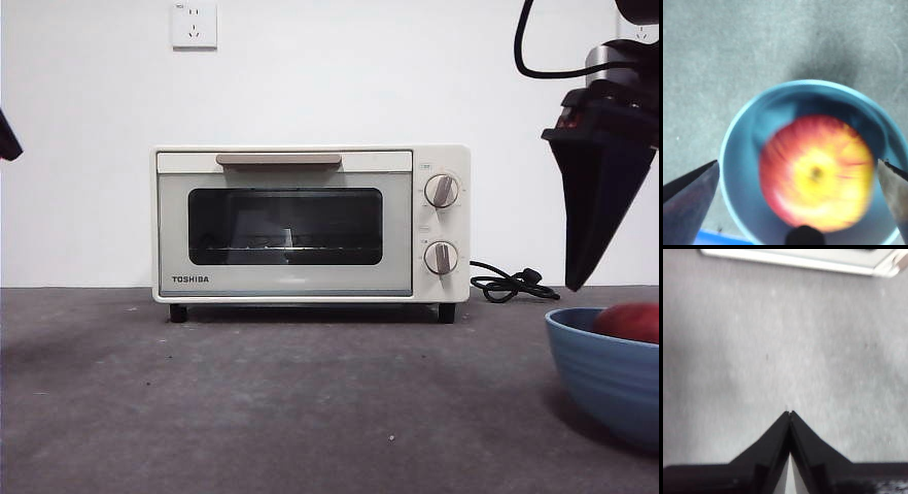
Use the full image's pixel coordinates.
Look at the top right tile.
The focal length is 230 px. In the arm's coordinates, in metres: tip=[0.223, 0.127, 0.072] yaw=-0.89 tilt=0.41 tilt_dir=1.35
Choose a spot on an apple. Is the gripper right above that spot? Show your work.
Apple: pixel (817, 173)
Spot straight below the gripper: (801, 166)
Offset right in the picture ≈ 0.009 m
Offset up in the picture ≈ -0.003 m
Picture right, in the arm's axes = (cos(yaw), sin(yaw)) = (cos(-0.89), sin(-0.89)) = (0.629, -0.777)
Picture up, in the arm's axes = (-sin(yaw), cos(yaw)) = (0.777, 0.629)
Move = offset right × picture right + offset up × picture up = 0.009 × (0.629, -0.777) + (-0.003) × (0.777, 0.629) = (0.003, -0.009) m
New position = tip + move = (0.223, 0.127) + (0.003, -0.009) = (0.226, 0.118) m
Length of the move = √(0.003² + (-0.009)²) = 0.009 m
Lined up (within 0.02 m)? 0.009 < 0.02, so yes
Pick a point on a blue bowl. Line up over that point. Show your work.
Blue bowl: pixel (739, 153)
Spot straight below the gripper: (801, 166)
Offset right in the picture ≈ -0.052 m
Offset up in the picture ≈ 0.001 m
Picture right, in the arm's axes = (cos(yaw), sin(yaw)) = (cos(-0.89), sin(-0.89)) = (0.629, -0.777)
Picture up, in the arm's axes = (-sin(yaw), cos(yaw)) = (0.777, 0.629)
Move = offset right × picture right + offset up × picture up = -0.052 × (0.629, -0.777) + 0.001 × (0.777, 0.629) = (-0.032, 0.041) m
New position = tip + move = (0.223, 0.127) + (-0.032, 0.041) = (0.191, 0.168) m
Length of the move = √((-0.032)² + 0.041²) = 0.052 m
Already lined up (within 0.02 m)? 0.052 ≥ 0.02, so no
